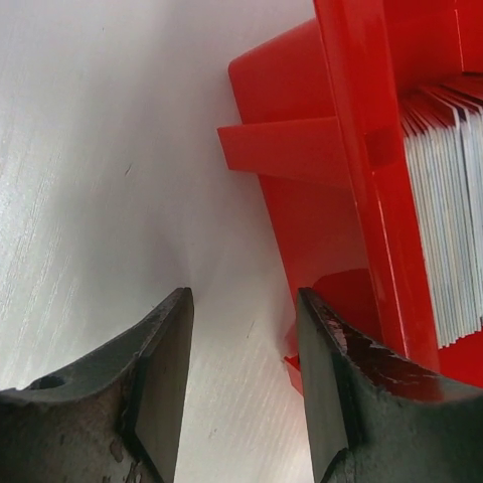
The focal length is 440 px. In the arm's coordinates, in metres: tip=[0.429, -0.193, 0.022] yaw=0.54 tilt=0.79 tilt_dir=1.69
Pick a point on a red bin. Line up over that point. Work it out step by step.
Red bin: pixel (359, 151)
Spot straight below the gripper: (234, 290)
Error right in the image ≈ -0.004 m
Error up in the image ≈ 0.047 m
Image right, in the arm's axes = (cos(yaw), sin(yaw)) = (cos(0.54), sin(0.54)) = (0.858, 0.514)
Image up, in the arm's axes = (-sin(yaw), cos(yaw)) = (-0.514, 0.858)
Move = error right · image right + error up · image up = -0.004 · (0.858, 0.514) + 0.047 · (-0.514, 0.858) = (-0.028, 0.038) m
Goal = tip + move = (0.429, -0.193) + (-0.028, 0.038) = (0.401, -0.155) m
Length of the move = √((-0.028)² + 0.038²) = 0.047 m
Lined up before the move (within 0.02 m)? 0.047 ≥ 0.02, so no
